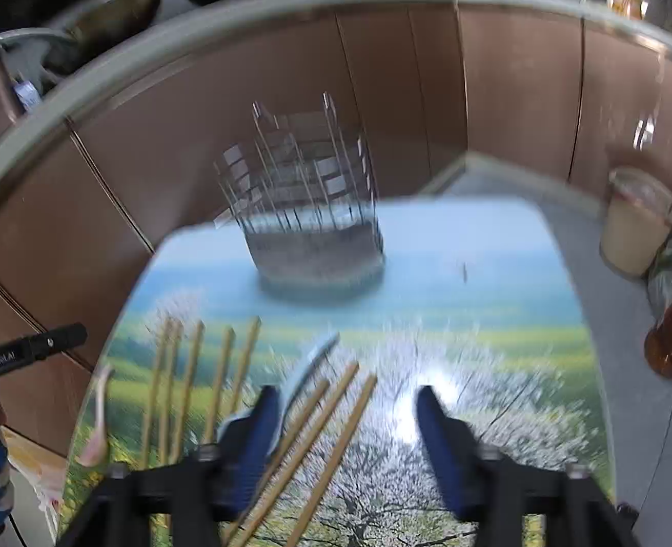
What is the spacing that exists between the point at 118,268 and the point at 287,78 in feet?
1.592

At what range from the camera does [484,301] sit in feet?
0.922

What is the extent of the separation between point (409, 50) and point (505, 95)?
41.7cm

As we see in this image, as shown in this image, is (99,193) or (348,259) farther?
(99,193)

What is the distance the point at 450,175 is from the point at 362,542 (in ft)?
4.170

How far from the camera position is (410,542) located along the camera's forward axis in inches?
6.18

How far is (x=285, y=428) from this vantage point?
24.5 cm

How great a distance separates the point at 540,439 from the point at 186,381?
1.141ft

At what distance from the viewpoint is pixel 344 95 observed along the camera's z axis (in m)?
0.669

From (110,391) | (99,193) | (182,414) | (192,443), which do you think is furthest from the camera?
(99,193)

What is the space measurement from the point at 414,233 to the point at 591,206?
1032 millimetres

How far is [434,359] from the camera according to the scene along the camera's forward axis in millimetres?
255

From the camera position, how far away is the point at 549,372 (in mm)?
214

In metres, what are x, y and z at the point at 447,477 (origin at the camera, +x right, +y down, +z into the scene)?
(0.031, 0.056, 0.070)

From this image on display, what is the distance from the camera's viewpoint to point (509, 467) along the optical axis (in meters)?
0.061

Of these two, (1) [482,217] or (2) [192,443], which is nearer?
(2) [192,443]

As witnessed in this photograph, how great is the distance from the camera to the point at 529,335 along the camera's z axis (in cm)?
24.3

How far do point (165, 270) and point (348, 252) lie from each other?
13.11 inches

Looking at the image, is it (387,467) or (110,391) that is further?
(110,391)

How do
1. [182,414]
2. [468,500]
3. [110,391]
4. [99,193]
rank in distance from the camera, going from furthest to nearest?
[99,193], [110,391], [182,414], [468,500]

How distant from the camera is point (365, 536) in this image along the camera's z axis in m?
0.168

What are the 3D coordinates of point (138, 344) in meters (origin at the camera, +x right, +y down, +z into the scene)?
(-0.274, 0.089, 0.362)

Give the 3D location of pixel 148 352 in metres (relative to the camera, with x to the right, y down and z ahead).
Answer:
(-0.246, 0.095, 0.348)
